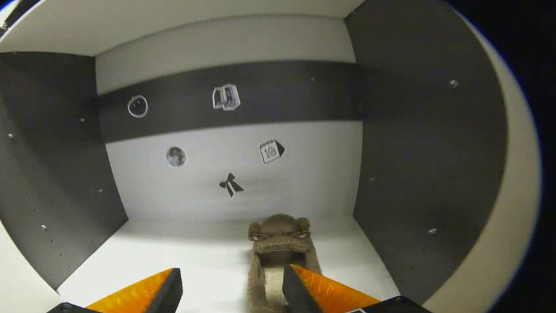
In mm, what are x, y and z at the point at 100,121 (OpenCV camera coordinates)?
(-354, -97, 313)

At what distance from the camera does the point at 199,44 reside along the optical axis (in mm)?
310

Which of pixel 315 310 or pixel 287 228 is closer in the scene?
pixel 315 310

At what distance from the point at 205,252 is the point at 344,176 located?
11.42 inches

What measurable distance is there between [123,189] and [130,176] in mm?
46

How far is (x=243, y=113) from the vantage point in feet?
1.135

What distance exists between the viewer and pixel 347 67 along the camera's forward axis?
337 mm

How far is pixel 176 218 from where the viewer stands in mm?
383

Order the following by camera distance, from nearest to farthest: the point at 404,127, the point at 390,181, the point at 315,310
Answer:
the point at 315,310, the point at 404,127, the point at 390,181

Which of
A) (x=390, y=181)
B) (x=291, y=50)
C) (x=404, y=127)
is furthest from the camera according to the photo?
(x=291, y=50)

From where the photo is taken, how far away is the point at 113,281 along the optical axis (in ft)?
0.591

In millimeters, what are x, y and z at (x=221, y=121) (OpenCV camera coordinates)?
(-94, -70, 346)

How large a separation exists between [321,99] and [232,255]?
1.068 ft

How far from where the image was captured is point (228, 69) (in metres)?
0.326

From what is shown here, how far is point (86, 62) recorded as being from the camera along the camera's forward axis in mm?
251

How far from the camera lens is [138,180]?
35.6 centimetres

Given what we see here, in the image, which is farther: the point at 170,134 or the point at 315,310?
the point at 170,134

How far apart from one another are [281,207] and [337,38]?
0.380 metres

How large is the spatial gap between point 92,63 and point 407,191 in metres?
0.602

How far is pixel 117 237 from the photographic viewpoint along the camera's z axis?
29.9 cm

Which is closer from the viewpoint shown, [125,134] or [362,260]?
[362,260]

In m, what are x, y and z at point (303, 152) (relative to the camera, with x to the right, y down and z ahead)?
(0.046, -0.008, 0.369)

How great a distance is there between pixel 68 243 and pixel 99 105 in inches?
12.39
